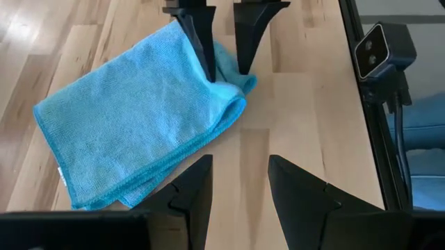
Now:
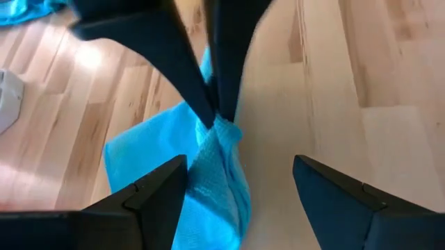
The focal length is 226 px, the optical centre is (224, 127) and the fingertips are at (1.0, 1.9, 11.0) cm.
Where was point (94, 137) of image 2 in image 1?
[36, 87]
